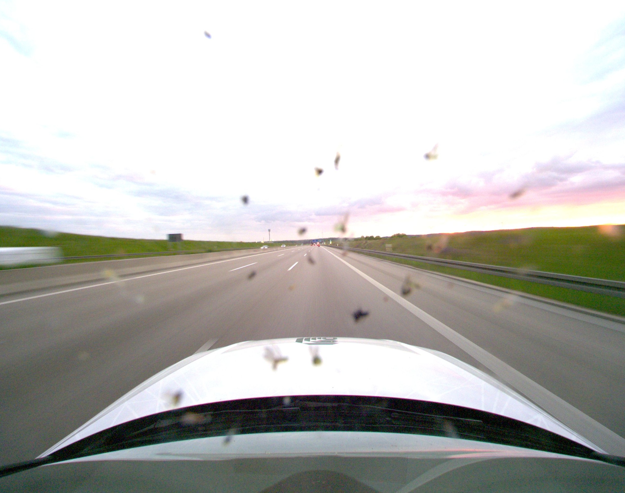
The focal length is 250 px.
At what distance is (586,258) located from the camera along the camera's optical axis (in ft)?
26.5

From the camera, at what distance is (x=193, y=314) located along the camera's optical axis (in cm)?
566

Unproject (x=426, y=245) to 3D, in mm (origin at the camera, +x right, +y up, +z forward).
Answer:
(9229, 91, 20553)

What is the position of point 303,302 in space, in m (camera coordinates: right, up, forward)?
(-0.23, -1.41, 6.50)

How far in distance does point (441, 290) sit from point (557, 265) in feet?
15.0

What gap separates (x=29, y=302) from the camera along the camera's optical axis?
24.0 ft

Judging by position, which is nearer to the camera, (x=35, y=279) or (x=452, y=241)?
(x=35, y=279)

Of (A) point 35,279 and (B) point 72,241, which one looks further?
(B) point 72,241

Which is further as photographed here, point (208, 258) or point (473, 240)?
point (208, 258)

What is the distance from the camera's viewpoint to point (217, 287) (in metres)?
9.16

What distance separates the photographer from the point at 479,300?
650 cm

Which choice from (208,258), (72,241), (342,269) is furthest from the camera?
(72,241)

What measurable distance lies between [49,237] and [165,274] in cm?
3438

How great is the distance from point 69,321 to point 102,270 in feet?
27.4

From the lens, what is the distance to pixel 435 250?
735 inches

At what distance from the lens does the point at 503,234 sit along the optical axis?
13.7 meters

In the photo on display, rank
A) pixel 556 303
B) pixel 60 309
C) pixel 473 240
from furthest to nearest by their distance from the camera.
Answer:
pixel 473 240
pixel 60 309
pixel 556 303

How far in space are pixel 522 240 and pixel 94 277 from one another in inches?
771

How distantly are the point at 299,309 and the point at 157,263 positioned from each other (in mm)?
14069

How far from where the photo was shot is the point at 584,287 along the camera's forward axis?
17.3 feet

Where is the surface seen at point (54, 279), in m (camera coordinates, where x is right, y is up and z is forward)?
(-9.92, -1.25, 9.79)

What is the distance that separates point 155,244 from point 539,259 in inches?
2412

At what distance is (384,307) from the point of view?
6.00 metres
